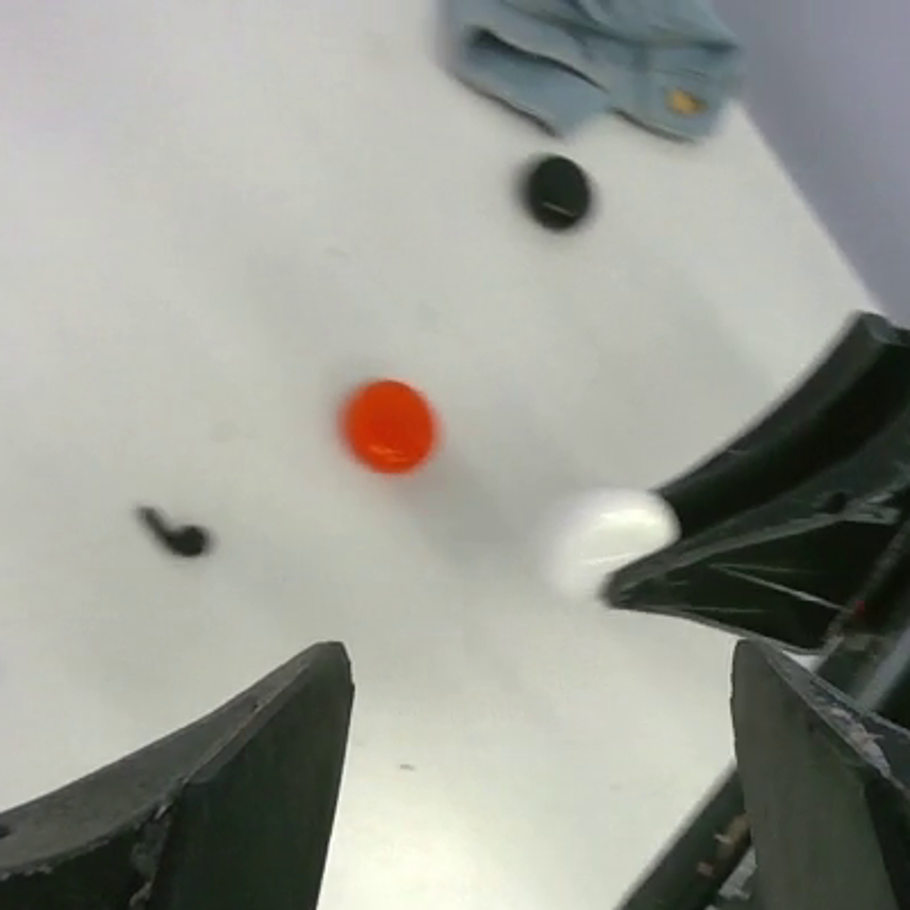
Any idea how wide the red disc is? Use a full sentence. The physical width of the red disc comes out to 47 millimetres.
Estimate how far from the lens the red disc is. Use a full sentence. Along the camera's viewing axis, the red disc is 443 millimetres out.
